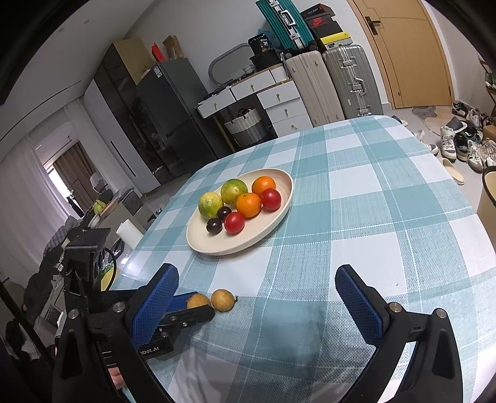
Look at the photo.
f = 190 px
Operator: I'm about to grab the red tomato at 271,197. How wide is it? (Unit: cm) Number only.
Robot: 2.9
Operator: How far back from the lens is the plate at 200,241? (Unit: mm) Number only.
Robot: 306
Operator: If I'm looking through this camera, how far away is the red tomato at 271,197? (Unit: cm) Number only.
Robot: 27.0
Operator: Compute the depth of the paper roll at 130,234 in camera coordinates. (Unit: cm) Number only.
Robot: 56.6
